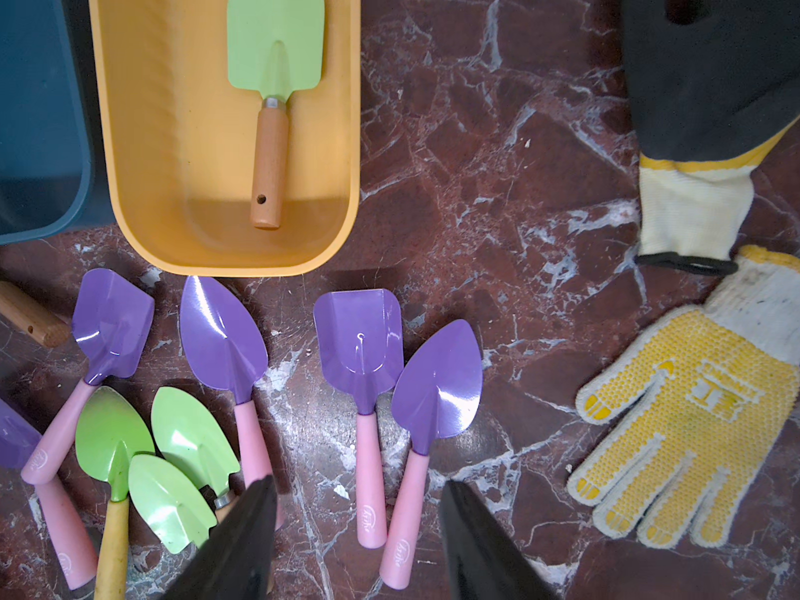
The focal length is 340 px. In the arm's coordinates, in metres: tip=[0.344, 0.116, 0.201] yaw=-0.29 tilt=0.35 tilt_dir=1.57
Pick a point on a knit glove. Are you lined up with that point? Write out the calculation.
Knit glove: pixel (725, 78)
Spot straight below the gripper: (382, 338)
Offset right in the picture ≈ 0.219 m
Offset up in the picture ≈ 0.168 m
Picture right, in the arm's axes = (cos(yaw), sin(yaw)) = (cos(-0.29), sin(-0.29)) = (0.958, -0.286)
Picture up, in the arm's axes = (-sin(yaw), cos(yaw)) = (0.286, 0.958)
Move = offset right × picture right + offset up × picture up = 0.219 × (0.958, -0.286) + 0.168 × (0.286, 0.958) = (0.258, 0.098) m
Goal = tip + move = (0.344, 0.116) + (0.258, 0.098) = (0.602, 0.214) m
Length of the move = √(0.258² + 0.098²) = 0.276 m
Lined up (within 0.02 m)? 0.276 ≥ 0.02, so no
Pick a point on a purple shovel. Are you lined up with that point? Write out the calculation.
Purple shovel: pixel (355, 317)
Spot straight below the gripper: (382, 338)
Offset right in the picture ≈ -0.021 m
Offset up in the picture ≈ 0.016 m
Picture right, in the arm's axes = (cos(yaw), sin(yaw)) = (cos(-0.29), sin(-0.29)) = (0.958, -0.286)
Picture up, in the arm's axes = (-sin(yaw), cos(yaw)) = (0.286, 0.958)
Move = offset right × picture right + offset up × picture up = -0.021 × (0.958, -0.286) + 0.016 × (0.286, 0.958) = (-0.016, 0.021) m
Goal = tip + move = (0.344, 0.116) + (-0.016, 0.021) = (0.328, 0.137) m
Length of the move = √((-0.016)² + 0.021²) = 0.026 m
Lined up (within 0.02 m)? 0.026 ≥ 0.02, so no
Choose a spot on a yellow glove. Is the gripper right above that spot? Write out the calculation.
Yellow glove: pixel (709, 369)
Spot straight below the gripper: (382, 338)
Offset right in the picture ≈ 0.250 m
Offset up in the picture ≈ -0.018 m
Picture right, in the arm's axes = (cos(yaw), sin(yaw)) = (cos(-0.29), sin(-0.29)) = (0.958, -0.286)
Picture up, in the arm's axes = (-sin(yaw), cos(yaw)) = (0.286, 0.958)
Move = offset right × picture right + offset up × picture up = 0.250 × (0.958, -0.286) + (-0.018) × (0.286, 0.958) = (0.234, -0.089) m
Goal = tip + move = (0.344, 0.116) + (0.234, -0.089) = (0.578, 0.027) m
Length of the move = √(0.234² + (-0.089)²) = 0.250 m
Lined up (within 0.02 m)? 0.250 ≥ 0.02, so no
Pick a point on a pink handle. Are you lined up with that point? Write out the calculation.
Pink handle: pixel (39, 471)
Spot straight below the gripper: (382, 338)
Offset right in the picture ≈ -0.307 m
Offset up in the picture ≈ -0.121 m
Picture right, in the arm's axes = (cos(yaw), sin(yaw)) = (cos(-0.29), sin(-0.29)) = (0.958, -0.286)
Picture up, in the arm's axes = (-sin(yaw), cos(yaw)) = (0.286, 0.958)
Move = offset right × picture right + offset up × picture up = -0.307 × (0.958, -0.286) + (-0.121) × (0.286, 0.958) = (-0.329, -0.028) m
Goal = tip + move = (0.344, 0.116) + (-0.329, -0.028) = (0.015, 0.088) m
Length of the move = √((-0.329)² + (-0.028)²) = 0.330 m
Lined up (within 0.02 m)? 0.330 ≥ 0.02, so no
